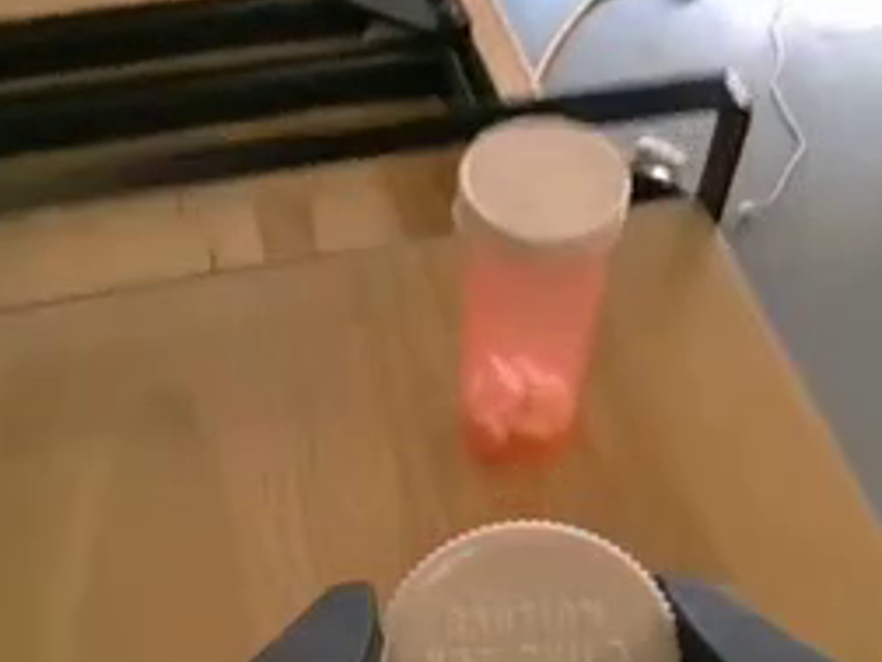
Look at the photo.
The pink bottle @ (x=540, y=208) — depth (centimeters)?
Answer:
about 17.0 centimeters
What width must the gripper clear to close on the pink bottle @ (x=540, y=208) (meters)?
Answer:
about 0.022 meters
